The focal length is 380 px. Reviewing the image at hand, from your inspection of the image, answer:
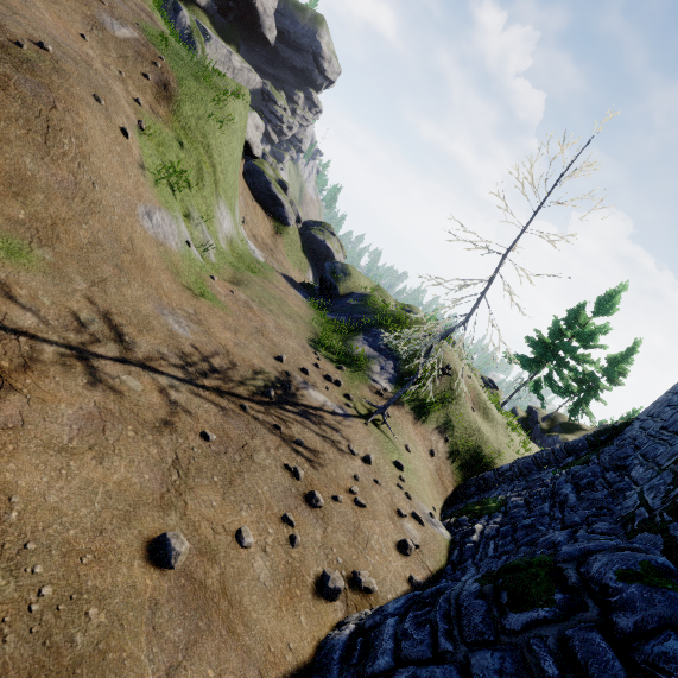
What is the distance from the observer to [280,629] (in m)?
3.84

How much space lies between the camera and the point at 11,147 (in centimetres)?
694

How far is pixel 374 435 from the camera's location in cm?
1012

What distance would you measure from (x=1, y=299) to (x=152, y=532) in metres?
3.71

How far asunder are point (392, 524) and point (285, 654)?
3.56m

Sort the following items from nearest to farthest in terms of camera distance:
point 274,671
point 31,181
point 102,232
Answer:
point 274,671, point 31,181, point 102,232

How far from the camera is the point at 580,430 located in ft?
105

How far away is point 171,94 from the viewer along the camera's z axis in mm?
15321

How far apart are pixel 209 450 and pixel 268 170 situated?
3642 cm

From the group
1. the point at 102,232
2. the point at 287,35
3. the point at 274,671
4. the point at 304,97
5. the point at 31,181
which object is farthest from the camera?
the point at 304,97

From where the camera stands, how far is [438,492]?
1216cm

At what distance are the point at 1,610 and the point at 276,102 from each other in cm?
8060

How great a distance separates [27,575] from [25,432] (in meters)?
1.49

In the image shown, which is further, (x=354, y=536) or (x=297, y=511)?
(x=354, y=536)

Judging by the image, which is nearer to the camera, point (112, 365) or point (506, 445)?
point (112, 365)

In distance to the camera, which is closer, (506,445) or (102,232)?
(102,232)

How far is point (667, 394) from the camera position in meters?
9.91

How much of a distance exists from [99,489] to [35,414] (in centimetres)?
110

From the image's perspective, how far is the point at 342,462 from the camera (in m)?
7.64

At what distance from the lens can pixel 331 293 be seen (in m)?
24.1

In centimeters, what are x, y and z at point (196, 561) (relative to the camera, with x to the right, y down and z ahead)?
(-141, 220, 374)

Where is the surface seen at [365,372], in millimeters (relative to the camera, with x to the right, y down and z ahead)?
(963, 1241, 13986)

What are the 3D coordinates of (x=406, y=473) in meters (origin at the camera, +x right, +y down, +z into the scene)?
(1.72, 3.41, 9.57)
